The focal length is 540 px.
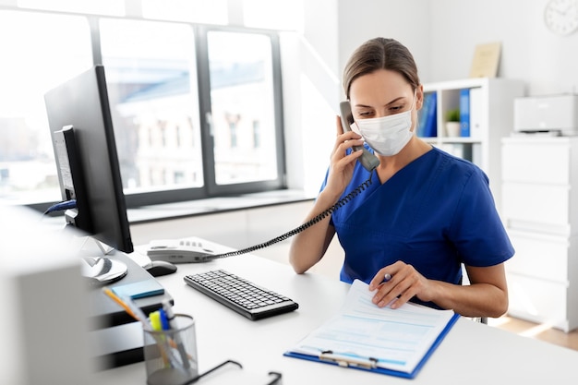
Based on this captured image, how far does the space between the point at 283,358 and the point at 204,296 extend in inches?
16.4

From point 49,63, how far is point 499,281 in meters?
2.46

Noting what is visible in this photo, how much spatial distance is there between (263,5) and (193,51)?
532 millimetres

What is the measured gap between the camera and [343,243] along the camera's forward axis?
151 centimetres

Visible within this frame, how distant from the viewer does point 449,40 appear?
3762 mm

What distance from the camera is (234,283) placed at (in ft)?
4.42

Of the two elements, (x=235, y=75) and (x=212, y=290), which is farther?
(x=235, y=75)

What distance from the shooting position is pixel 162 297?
1.00 meters

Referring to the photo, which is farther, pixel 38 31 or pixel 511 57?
pixel 511 57

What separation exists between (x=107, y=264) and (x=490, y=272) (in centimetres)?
92

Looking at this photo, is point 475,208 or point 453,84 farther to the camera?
point 453,84

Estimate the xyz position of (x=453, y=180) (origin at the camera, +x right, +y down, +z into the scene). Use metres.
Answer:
(0.42, -0.03, 1.36)

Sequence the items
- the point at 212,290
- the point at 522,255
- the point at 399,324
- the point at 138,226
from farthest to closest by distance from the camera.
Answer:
the point at 522,255, the point at 138,226, the point at 212,290, the point at 399,324

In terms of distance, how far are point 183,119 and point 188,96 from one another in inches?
5.8

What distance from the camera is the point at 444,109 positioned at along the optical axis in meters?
3.47

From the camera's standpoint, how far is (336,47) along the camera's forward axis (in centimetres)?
333

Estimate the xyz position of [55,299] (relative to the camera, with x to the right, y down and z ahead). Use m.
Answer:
(-0.18, 0.08, 0.42)

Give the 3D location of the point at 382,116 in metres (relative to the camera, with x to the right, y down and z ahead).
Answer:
(0.24, -0.20, 1.41)

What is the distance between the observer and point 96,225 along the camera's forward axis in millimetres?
1158

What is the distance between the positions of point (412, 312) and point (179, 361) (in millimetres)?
507

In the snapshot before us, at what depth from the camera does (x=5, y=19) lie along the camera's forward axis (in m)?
2.67

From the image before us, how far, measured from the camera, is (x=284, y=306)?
117cm

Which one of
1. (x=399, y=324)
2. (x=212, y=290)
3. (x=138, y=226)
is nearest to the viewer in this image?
(x=399, y=324)
